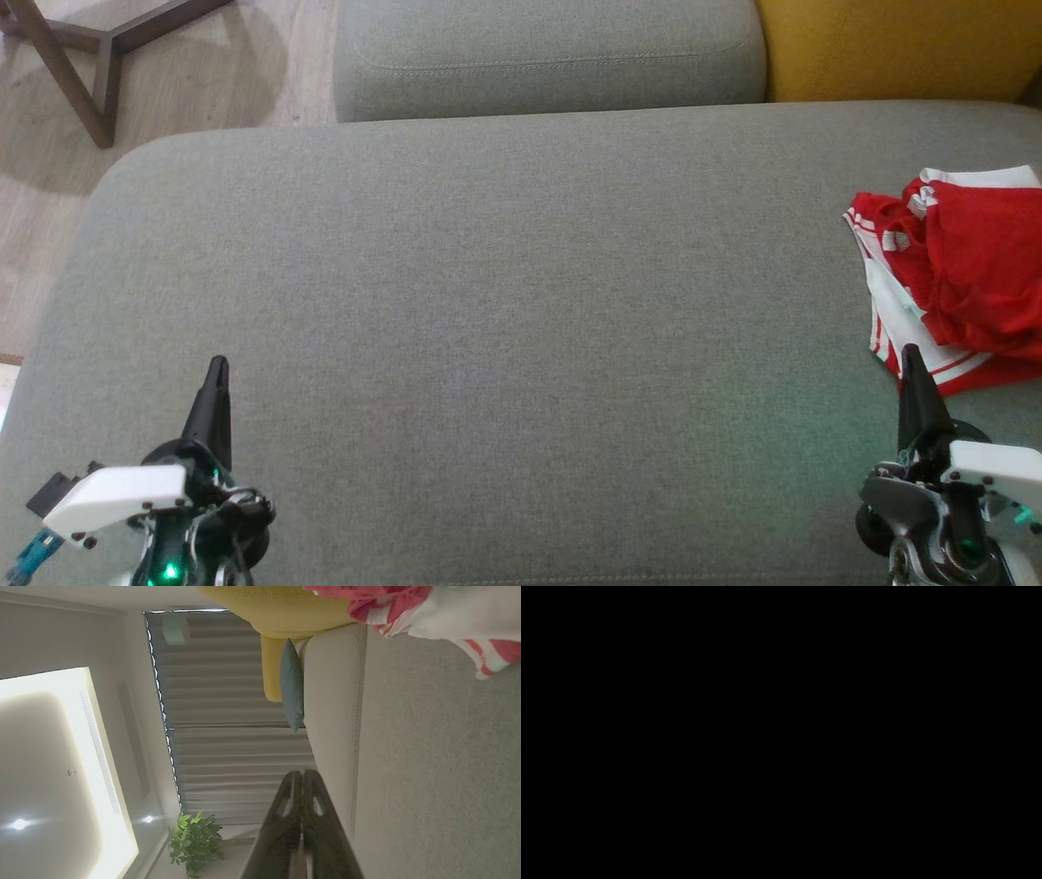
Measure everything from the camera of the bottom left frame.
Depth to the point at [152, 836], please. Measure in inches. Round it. 167 inches
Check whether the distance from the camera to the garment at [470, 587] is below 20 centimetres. yes
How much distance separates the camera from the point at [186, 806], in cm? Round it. 449 centimetres
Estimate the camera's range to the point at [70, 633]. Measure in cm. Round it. 294 centimetres
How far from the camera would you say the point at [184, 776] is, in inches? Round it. 171 inches
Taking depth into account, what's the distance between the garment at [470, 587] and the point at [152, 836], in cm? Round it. 467 centimetres
